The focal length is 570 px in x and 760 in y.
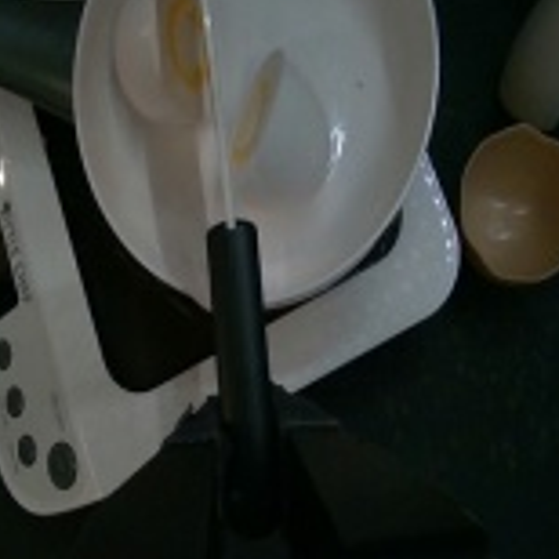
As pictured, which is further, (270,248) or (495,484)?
(495,484)

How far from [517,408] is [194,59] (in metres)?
0.16

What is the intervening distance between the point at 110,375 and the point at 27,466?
41mm

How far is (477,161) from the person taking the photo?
0.712 feet

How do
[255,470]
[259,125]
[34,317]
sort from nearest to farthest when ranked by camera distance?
[255,470] < [259,125] < [34,317]

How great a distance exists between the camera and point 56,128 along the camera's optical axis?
21.9 centimetres

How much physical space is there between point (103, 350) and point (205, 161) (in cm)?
6.4

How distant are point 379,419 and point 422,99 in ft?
0.31

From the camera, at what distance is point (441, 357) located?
23.2 centimetres

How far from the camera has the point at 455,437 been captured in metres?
0.23

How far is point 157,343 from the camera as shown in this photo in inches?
7.98

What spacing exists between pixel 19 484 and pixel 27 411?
0.067 ft

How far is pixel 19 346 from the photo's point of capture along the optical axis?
209 mm

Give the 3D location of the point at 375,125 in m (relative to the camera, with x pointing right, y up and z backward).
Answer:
(0.031, 0.038, -0.194)

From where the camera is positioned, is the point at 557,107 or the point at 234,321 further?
the point at 557,107

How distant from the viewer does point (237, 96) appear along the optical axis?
0.606 feet

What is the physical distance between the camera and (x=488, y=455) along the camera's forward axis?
0.23 meters

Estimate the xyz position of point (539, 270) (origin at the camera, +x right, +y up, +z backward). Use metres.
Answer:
(0.091, 0.002, -0.211)

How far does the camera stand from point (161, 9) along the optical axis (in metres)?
0.19

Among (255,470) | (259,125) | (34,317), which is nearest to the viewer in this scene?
(255,470)

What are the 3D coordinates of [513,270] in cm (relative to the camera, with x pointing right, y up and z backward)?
(8.3, 0.2, -21.1)

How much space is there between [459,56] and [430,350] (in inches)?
3.80
